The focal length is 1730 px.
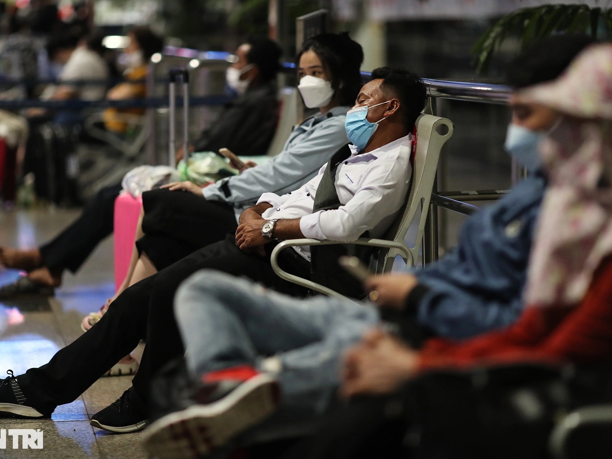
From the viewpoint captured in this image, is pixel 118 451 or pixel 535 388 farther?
pixel 118 451

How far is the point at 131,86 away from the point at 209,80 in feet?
6.29

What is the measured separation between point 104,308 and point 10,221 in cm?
633

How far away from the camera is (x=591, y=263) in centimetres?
313

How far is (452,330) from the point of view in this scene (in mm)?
3510

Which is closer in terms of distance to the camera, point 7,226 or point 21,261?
point 21,261

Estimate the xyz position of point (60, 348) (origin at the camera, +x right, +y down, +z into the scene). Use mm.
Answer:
(-1060, 513, 7476)

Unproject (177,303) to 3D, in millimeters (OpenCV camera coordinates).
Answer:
(-271, 157, 3652)

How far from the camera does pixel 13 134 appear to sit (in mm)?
14534

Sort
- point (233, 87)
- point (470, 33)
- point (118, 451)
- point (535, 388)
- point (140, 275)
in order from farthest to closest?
point (470, 33)
point (233, 87)
point (140, 275)
point (118, 451)
point (535, 388)

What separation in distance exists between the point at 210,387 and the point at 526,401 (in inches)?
27.2

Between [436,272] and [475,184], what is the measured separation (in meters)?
13.1

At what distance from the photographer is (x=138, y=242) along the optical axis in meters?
6.83

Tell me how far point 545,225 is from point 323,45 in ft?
13.1

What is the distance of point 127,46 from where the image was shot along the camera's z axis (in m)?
15.6

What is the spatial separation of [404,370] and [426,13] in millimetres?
11799

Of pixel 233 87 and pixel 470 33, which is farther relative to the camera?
pixel 470 33

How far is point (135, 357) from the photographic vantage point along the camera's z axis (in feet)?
22.7

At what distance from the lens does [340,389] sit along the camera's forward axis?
3.42 meters

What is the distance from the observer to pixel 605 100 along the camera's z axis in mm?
3157

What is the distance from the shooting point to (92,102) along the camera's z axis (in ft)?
42.7

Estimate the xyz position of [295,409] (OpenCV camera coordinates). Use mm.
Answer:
(-20, 356, 3420)

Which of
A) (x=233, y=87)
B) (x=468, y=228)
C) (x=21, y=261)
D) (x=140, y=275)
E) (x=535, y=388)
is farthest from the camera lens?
(x=233, y=87)
